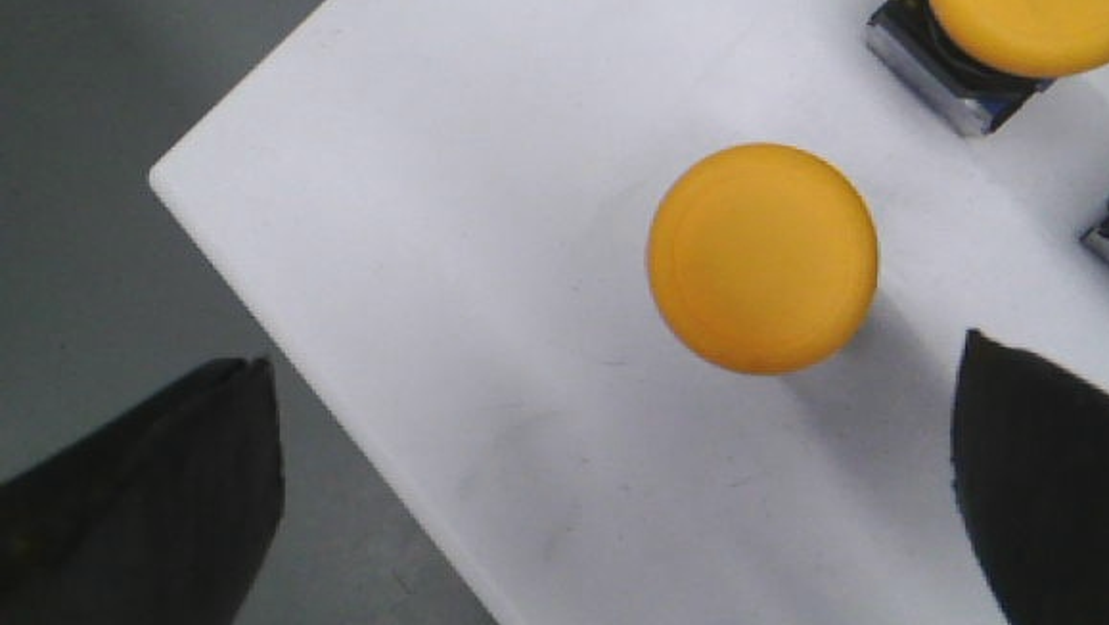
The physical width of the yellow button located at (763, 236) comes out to 1.5 inches.
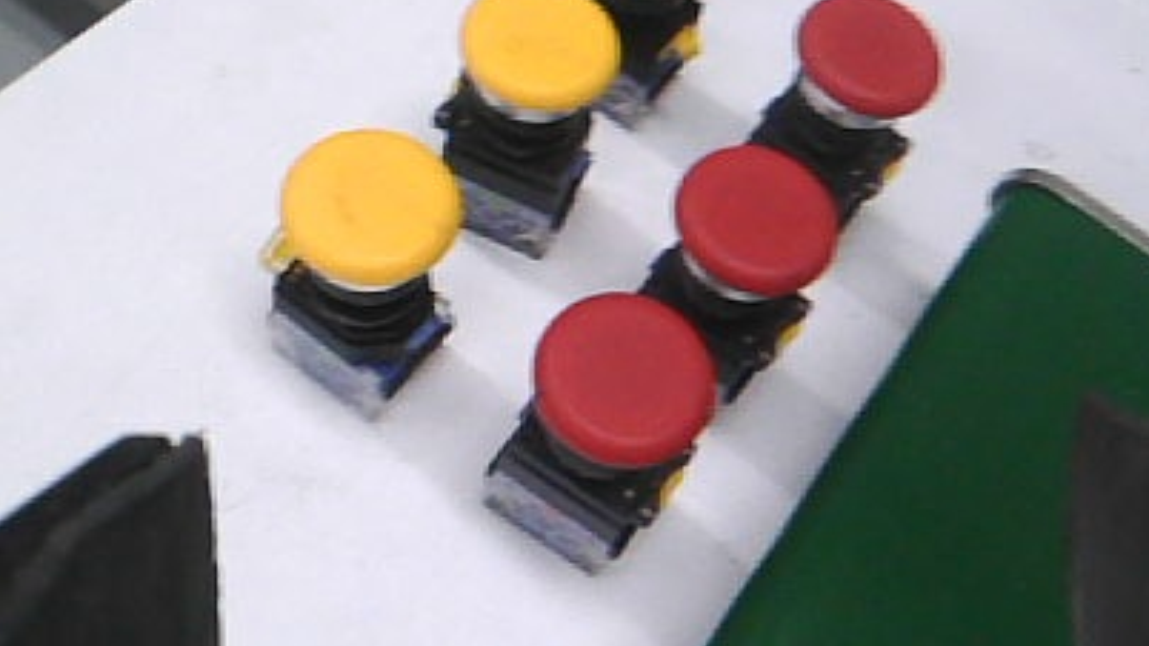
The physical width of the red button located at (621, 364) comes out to 1.4 inches.
